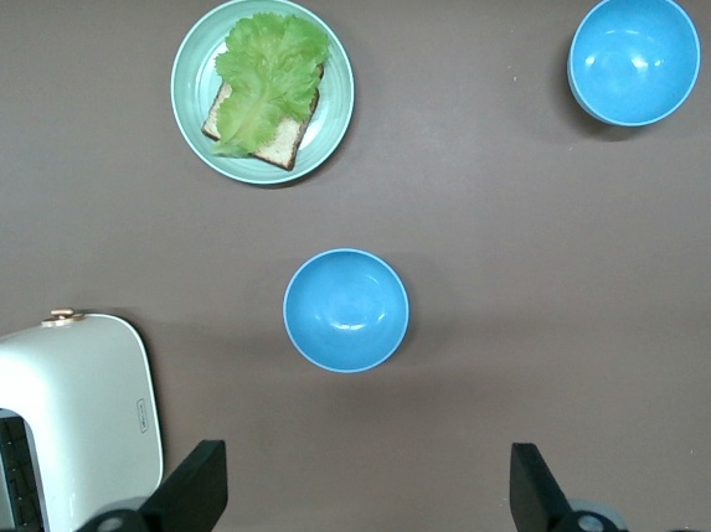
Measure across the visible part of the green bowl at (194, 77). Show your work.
Real size ≈ 20.0 cm
Opposite edges: (171, 90), (353, 90)
Apparent size = 353 − 171 = 182 px
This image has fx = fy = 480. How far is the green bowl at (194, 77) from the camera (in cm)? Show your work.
Distance = focal length × real size / apparent size = 480 × 20.0 / 182 = 52.7 cm
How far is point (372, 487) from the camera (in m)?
0.592
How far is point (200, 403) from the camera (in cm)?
58.2
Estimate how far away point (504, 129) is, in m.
0.549
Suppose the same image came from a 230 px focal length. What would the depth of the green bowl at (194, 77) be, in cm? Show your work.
Distance = focal length × real size / apparent size = 230 × 20.0 / 182 = 25.3 cm
